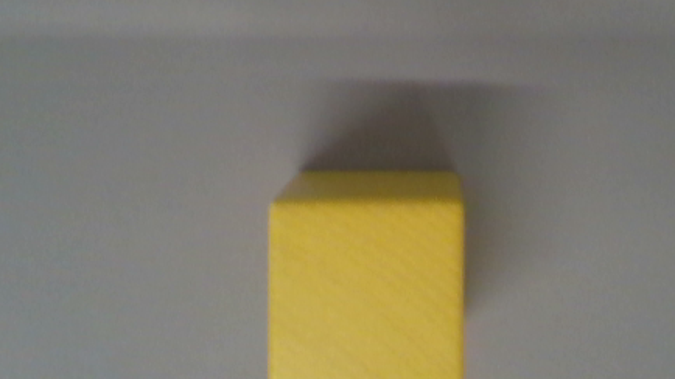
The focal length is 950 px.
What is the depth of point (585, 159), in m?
0.253
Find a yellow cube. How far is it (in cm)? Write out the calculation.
Location: (364, 244)
Endpoints: (269, 283), (462, 283)
Apparent size = 462 - 269 = 193 px
Actual size ≈ 4.3 cm
Depth = focal length × actual size / apparent size = 950 × 4.3 / 193 = 21.2 cm
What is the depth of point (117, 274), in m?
0.257
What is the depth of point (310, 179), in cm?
24.2
